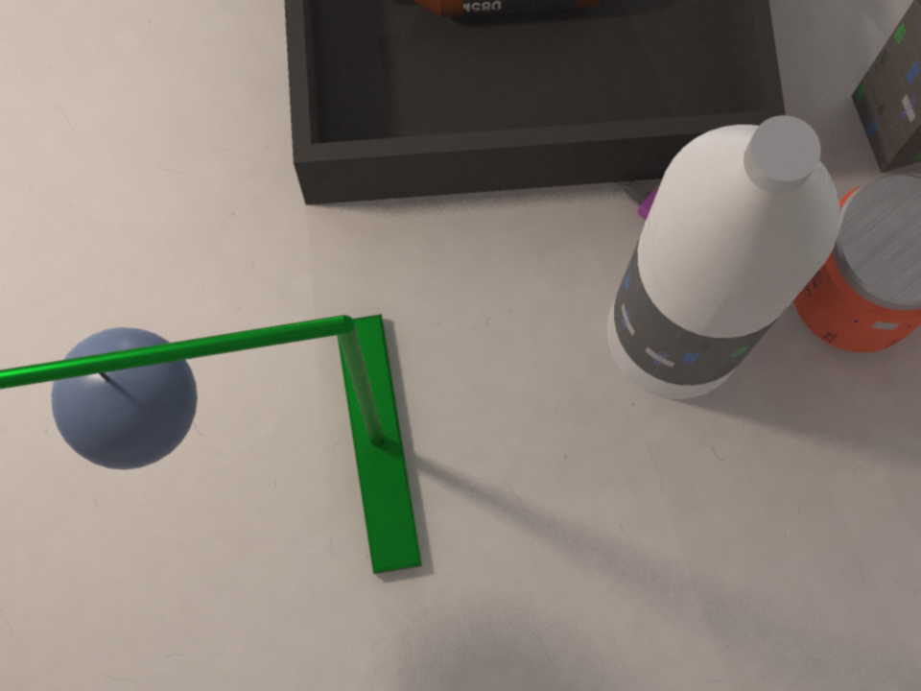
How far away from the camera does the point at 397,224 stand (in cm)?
93.2

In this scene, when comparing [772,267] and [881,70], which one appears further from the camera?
[881,70]

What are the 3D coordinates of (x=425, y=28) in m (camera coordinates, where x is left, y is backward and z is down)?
(0.024, -0.961, -0.213)

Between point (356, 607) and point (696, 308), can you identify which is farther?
point (356, 607)

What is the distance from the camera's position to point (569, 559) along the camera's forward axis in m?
0.88

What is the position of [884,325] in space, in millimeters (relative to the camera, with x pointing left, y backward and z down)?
(-249, -843, -12)

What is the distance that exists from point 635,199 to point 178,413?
384 mm

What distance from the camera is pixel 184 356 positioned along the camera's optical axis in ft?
2.00

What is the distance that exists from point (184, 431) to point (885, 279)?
1.330ft

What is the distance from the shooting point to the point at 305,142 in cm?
86.4

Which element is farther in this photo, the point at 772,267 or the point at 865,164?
the point at 865,164

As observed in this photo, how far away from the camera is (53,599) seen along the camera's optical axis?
0.87m

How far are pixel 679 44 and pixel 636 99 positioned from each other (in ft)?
0.16

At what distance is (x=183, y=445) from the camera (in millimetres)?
895

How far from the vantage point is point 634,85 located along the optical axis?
0.95 metres

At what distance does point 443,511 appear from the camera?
0.89m

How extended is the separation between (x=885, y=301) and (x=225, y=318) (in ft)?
1.33
